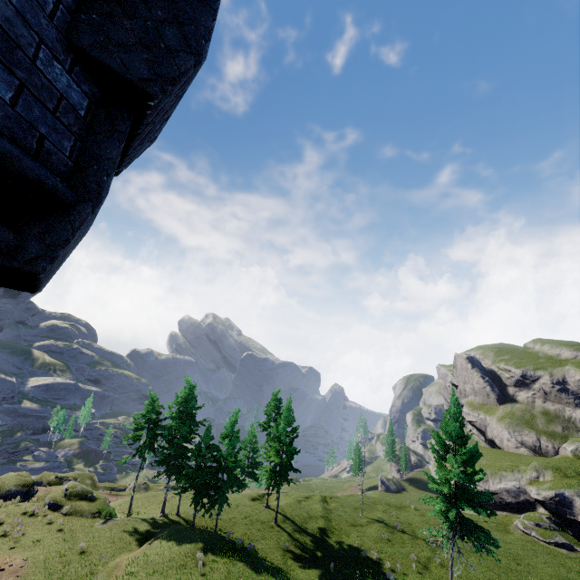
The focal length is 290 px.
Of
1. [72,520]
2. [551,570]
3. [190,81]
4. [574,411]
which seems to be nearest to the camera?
[190,81]

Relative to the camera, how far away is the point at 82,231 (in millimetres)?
2041

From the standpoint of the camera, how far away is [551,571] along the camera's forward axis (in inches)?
1146

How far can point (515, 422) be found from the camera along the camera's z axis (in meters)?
57.9

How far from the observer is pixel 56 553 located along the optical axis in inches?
893

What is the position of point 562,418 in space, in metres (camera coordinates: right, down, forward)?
(52.29, 24.62, 55.69)

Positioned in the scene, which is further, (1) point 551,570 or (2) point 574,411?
(2) point 574,411

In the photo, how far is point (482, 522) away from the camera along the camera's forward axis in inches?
1531

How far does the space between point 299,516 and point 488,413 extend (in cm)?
5165

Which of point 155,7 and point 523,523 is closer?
point 155,7

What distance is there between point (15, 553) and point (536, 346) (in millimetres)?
96156

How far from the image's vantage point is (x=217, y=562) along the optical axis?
21.1 metres

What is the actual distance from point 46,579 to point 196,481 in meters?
10.9

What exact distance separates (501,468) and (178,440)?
49.8 m

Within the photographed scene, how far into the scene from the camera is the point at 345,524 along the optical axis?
34.2 m

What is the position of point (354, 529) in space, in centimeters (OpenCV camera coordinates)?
(746, 2759, 3338)

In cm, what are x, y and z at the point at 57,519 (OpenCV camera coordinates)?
(-2167, 2141, 2703)

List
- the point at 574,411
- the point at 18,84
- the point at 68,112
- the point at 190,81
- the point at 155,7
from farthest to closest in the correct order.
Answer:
the point at 574,411
the point at 190,81
the point at 155,7
the point at 68,112
the point at 18,84

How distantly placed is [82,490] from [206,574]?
1923cm

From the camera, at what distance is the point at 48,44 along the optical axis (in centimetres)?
162

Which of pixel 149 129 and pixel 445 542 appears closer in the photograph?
pixel 149 129

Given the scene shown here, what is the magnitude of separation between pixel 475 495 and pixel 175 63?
29799 mm

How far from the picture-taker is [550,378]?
59.8 m
